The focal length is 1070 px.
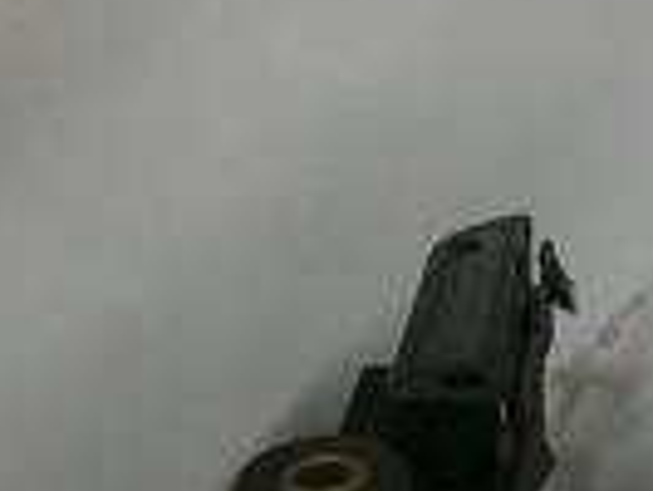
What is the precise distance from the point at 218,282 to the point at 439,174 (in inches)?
1.26

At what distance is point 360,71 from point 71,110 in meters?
0.039

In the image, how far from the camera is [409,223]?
0.459 feet

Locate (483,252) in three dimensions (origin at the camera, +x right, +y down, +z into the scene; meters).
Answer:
(0.014, 0.001, 0.094)

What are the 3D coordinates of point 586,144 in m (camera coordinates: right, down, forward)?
(0.036, -0.014, 0.145)

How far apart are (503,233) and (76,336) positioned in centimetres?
5.9

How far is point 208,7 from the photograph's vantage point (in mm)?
162

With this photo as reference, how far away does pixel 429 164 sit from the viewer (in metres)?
0.145

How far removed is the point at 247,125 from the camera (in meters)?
0.150

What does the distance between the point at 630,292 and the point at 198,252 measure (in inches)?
2.15

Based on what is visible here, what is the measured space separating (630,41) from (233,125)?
2.32 inches

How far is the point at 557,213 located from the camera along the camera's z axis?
0.139m

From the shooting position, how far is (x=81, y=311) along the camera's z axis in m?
0.136

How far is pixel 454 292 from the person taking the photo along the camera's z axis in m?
0.088

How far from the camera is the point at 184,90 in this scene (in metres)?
0.153

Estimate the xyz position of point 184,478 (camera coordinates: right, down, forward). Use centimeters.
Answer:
(-1.5, 2.6, 12.4)

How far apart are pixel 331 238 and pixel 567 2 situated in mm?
54

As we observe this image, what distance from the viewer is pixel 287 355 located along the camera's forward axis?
131mm
